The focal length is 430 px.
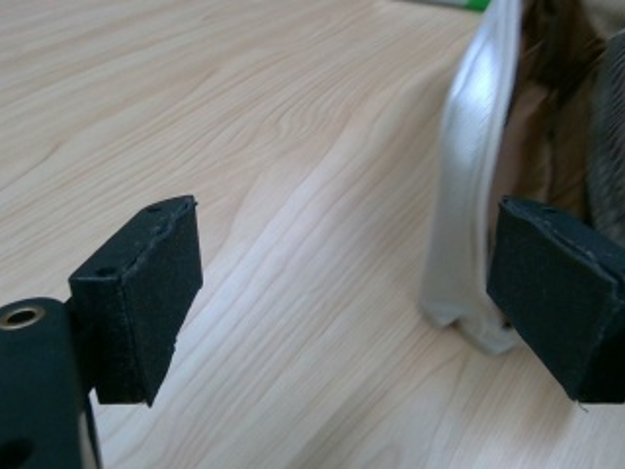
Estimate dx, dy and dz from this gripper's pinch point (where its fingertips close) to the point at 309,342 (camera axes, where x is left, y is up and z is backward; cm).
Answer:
(0.7, -4.9, -6.5)

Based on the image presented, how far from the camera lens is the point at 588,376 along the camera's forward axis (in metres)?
0.075

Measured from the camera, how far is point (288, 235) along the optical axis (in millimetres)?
206

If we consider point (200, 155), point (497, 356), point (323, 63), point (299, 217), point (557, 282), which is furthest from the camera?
point (323, 63)

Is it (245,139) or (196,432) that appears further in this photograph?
(245,139)

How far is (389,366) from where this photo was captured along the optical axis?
0.554 feet

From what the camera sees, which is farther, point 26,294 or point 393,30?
point 393,30

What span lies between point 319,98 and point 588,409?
0.221 m

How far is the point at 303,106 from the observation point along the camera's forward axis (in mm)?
273

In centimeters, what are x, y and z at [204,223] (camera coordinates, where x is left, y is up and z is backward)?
(5.3, 0.5, -20.7)

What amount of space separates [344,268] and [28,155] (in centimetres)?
18.1

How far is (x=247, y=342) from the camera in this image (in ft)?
0.559

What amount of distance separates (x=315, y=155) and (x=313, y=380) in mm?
130

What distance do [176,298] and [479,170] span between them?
0.088m

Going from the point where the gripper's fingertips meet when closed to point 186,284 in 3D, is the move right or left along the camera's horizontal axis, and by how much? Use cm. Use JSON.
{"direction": "left", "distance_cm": 3.5}

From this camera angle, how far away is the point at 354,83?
29.4 centimetres

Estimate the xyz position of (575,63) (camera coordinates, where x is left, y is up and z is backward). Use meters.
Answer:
(-0.167, 0.108, -0.265)

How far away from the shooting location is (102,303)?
71mm

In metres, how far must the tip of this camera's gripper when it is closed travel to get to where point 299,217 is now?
0.107

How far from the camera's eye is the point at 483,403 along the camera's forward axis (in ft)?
0.532

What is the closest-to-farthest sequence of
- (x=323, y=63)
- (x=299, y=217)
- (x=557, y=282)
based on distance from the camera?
(x=557, y=282)
(x=299, y=217)
(x=323, y=63)

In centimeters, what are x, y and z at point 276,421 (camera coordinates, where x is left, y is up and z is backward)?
(1.3, -6.8, -15.3)

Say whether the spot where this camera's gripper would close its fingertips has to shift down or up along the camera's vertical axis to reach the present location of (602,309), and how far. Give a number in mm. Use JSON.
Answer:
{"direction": "down", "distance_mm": 17}

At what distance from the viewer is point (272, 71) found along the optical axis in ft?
0.970

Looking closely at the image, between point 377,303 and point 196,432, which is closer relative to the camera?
point 196,432

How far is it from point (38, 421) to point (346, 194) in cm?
18.8

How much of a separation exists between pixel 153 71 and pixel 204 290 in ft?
0.586
